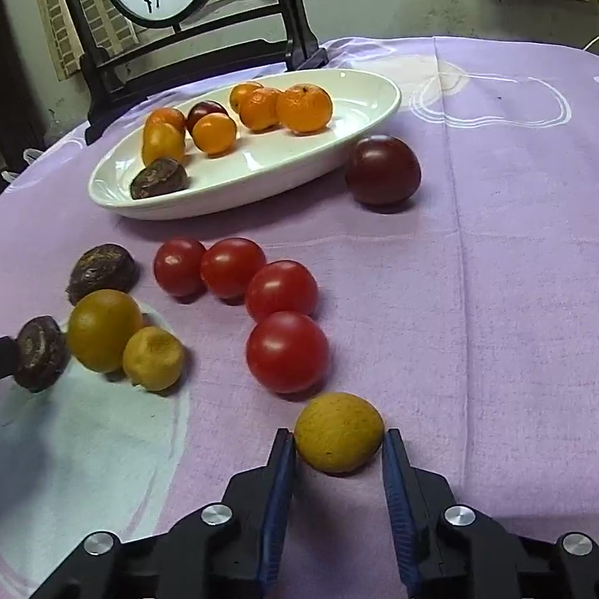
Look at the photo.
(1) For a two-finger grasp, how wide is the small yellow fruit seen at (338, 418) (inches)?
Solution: roughly 1.0 inches
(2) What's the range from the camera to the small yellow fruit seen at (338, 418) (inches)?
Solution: roughly 4.5 inches
